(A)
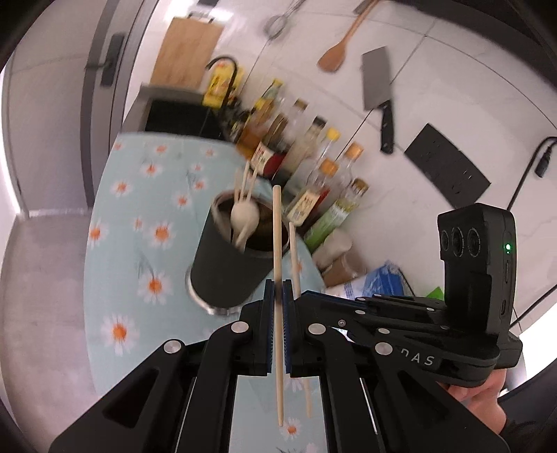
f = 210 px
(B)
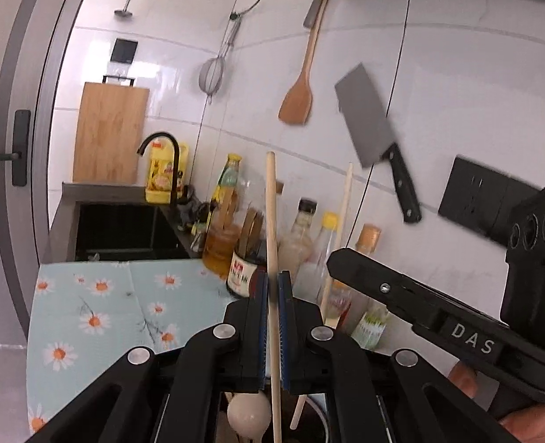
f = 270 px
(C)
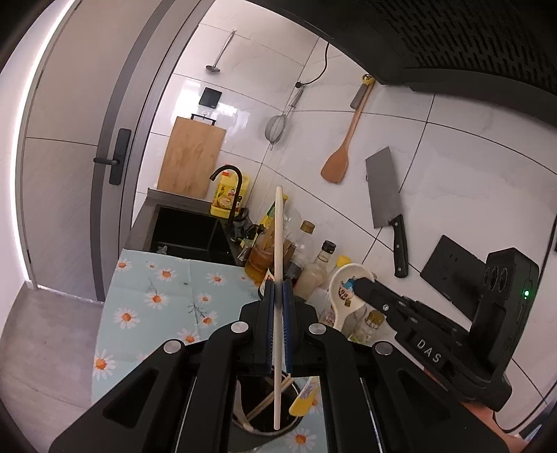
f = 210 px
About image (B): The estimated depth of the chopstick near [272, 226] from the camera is 13.2 centimetres.
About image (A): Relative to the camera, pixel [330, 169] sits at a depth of 41.3 centimetres.
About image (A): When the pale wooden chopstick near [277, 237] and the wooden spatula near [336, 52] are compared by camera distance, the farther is the wooden spatula.
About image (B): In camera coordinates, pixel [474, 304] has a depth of 28.9 centimetres.
